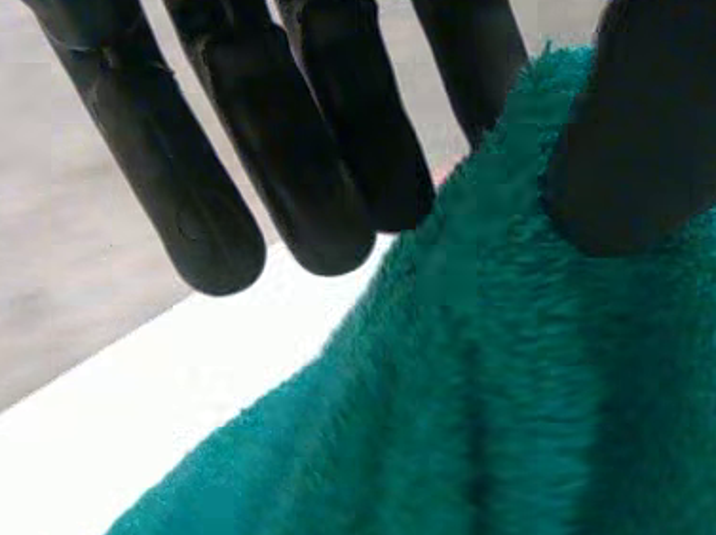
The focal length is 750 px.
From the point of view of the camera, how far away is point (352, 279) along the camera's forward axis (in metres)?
0.64

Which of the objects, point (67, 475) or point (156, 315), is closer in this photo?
point (67, 475)

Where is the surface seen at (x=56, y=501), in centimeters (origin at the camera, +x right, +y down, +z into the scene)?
(-18.0, 14.1, 45.7)

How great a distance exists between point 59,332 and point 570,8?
1.09 m

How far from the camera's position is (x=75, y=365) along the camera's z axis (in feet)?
2.36

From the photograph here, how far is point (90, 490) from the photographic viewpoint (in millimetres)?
457

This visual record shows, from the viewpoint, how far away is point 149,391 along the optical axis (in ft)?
1.89

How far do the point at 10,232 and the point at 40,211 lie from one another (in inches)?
1.30

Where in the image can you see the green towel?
(606,484)

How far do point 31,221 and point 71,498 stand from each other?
32.3 cm

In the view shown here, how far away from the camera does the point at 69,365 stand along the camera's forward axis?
71.4cm

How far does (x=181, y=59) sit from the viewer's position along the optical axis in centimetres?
80.2

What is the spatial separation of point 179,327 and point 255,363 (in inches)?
7.53

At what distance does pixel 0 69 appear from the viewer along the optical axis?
680 millimetres

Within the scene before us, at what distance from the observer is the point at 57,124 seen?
0.71m

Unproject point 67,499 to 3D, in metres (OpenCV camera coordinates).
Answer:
(-0.172, 0.139, 0.454)
